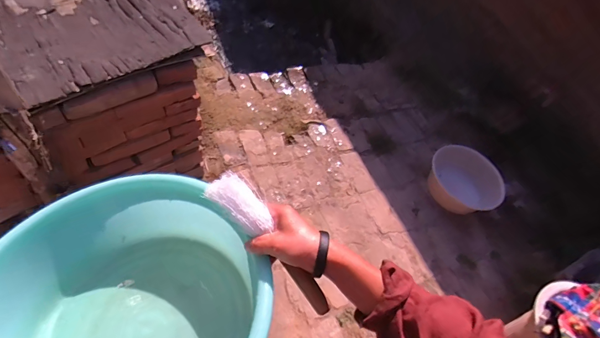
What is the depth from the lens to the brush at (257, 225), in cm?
43.4
